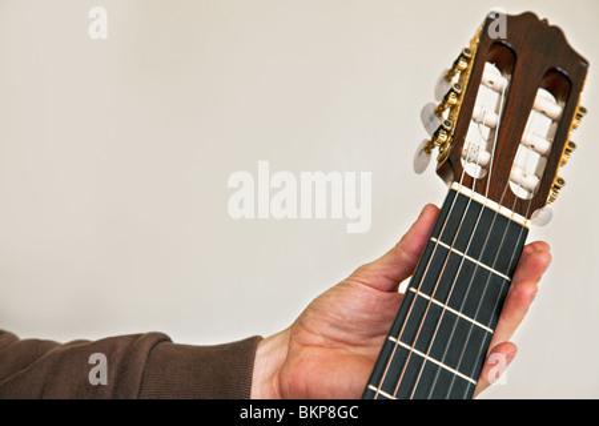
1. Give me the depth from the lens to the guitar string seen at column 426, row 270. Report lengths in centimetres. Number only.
59.0
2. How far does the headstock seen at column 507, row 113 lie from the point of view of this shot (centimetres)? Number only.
61.5
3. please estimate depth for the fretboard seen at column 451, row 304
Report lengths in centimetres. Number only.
58.7
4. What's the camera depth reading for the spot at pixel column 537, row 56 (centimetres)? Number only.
61.8
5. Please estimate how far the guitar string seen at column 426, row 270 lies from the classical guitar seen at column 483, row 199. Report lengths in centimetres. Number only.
6.2
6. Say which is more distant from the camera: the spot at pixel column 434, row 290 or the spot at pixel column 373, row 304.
spot at pixel column 373, row 304
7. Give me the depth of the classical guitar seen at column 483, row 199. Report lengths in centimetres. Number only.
60.9
